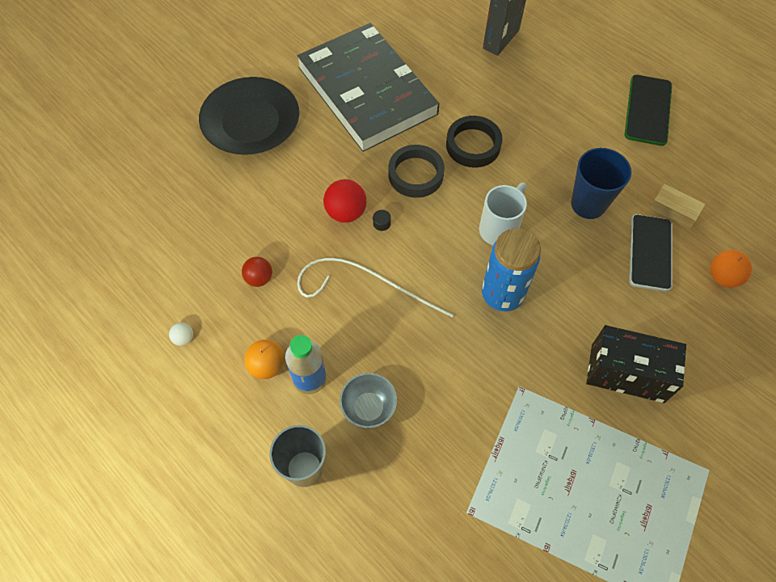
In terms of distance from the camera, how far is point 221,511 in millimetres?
1008

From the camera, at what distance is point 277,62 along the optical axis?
4.585 ft

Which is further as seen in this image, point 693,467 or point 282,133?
point 282,133

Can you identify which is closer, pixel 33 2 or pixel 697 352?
pixel 697 352

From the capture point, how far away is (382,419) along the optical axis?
1.056 metres

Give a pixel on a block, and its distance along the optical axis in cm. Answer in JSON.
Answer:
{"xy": [677, 206], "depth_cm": 121.5}

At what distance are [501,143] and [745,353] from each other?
536 millimetres

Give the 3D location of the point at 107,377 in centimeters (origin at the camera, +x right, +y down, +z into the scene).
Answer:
(-43.4, 13.3, 109.8)

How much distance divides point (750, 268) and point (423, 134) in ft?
1.972

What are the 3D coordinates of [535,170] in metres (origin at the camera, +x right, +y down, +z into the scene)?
(0.266, -0.217, 1.282)

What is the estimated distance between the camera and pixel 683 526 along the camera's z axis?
1.002 meters

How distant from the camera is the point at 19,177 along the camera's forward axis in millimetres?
1269

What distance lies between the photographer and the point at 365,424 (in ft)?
3.456

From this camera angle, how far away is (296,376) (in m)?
1.024

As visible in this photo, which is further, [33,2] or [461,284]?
[33,2]

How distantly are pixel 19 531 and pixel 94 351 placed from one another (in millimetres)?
277

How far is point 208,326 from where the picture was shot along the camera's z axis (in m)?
1.138

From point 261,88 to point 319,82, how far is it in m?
0.114
